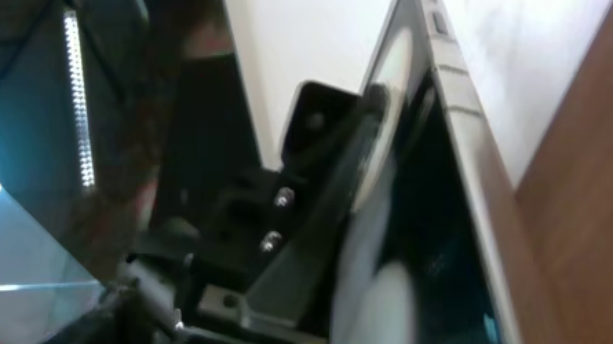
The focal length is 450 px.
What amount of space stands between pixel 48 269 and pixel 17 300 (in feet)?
0.801

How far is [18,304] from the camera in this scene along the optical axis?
9.030ft

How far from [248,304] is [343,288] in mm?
40

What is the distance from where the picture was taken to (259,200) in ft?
0.599

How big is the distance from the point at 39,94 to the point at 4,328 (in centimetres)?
143.8

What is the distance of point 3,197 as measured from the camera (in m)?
2.644

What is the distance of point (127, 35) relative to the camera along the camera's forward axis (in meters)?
2.921

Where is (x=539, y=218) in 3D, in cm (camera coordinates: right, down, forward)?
(33.8, 6.7, 64.8)

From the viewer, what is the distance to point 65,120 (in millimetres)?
2731

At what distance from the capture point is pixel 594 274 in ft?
1.691

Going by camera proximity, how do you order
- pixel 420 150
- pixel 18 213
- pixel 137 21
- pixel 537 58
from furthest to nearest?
1. pixel 137 21
2. pixel 18 213
3. pixel 537 58
4. pixel 420 150

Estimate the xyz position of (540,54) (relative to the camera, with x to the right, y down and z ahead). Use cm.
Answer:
(26.5, -13.3, 49.4)

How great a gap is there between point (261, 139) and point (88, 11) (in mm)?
2710

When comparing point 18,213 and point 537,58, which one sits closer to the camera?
point 537,58

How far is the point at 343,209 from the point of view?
14.8 cm

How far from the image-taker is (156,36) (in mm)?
3001

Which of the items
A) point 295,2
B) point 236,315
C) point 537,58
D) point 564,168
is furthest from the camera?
point 564,168

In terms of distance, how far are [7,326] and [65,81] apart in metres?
1.536

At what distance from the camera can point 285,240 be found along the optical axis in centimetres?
16.3

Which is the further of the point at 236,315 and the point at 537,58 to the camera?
the point at 537,58

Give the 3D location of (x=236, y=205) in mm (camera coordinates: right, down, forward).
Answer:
(-29, 14, 188)

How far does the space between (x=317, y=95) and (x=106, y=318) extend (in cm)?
16.9
